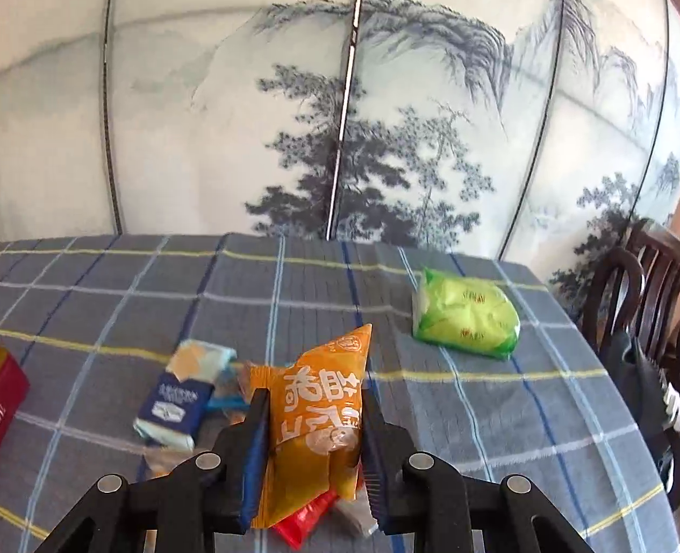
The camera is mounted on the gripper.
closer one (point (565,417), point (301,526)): Point (301,526)
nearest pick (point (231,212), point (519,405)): Point (519,405)
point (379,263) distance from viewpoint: 21 inches
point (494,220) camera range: 31 inches
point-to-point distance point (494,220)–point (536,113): 12 inches
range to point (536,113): 25 inches
